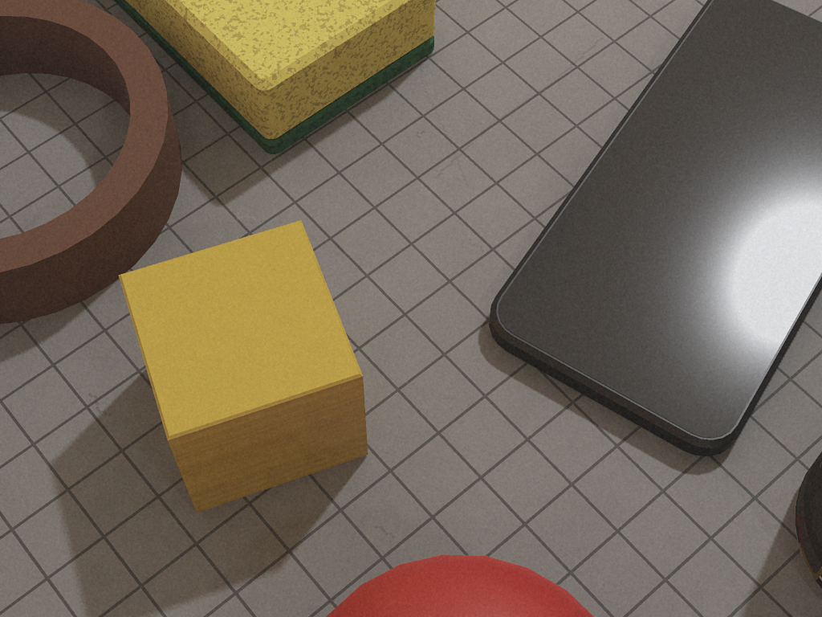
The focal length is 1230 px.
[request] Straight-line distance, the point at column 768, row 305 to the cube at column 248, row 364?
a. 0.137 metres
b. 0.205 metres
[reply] a
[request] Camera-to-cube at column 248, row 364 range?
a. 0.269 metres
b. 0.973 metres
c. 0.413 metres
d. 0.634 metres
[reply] a
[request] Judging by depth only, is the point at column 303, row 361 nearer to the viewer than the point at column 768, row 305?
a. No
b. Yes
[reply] b
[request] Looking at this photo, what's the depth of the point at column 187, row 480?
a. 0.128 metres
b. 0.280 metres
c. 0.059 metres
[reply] b
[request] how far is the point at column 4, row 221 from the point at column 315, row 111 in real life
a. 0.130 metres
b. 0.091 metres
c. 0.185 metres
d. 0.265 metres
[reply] b
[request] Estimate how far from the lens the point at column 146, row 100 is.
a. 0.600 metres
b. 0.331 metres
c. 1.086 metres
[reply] b
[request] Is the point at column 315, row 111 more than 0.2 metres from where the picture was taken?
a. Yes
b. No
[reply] a
